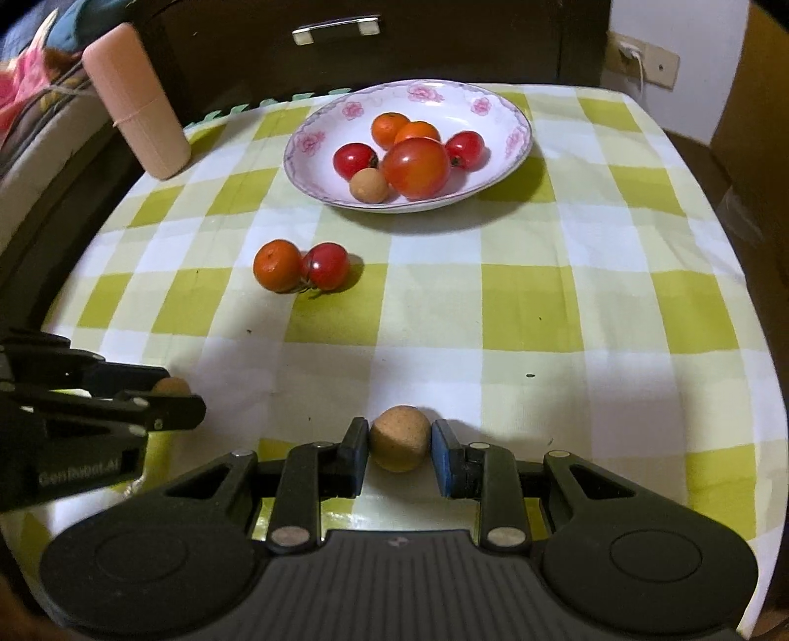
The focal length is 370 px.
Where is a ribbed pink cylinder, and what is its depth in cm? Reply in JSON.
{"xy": [136, 99], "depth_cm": 21.7}
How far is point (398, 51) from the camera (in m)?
0.290
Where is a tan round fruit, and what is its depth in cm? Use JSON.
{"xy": [400, 438], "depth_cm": 13.0}
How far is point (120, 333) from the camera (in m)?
0.221
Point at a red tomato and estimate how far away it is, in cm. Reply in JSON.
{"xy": [326, 265], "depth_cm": 19.9}
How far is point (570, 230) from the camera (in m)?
0.210
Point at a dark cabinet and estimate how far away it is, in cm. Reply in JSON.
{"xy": [345, 54], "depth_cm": 30.0}
